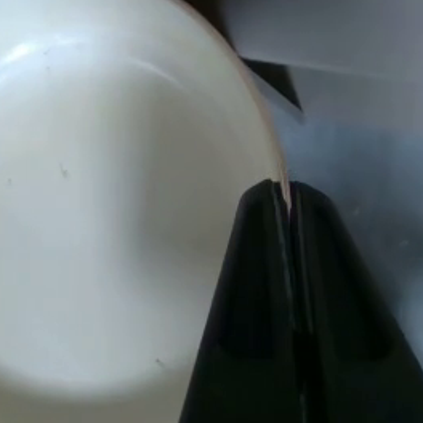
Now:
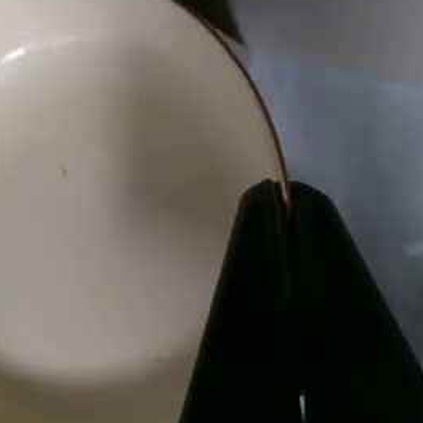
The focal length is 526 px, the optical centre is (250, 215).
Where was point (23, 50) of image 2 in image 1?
moved
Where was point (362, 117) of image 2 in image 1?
[383, 161]
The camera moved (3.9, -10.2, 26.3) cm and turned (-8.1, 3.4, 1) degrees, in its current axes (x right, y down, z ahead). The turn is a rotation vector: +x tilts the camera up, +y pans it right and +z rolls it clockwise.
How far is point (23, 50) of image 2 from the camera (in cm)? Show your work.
Same point in image 1: it moved, so can't triangulate
Estimated depth ≈ 16.8 cm
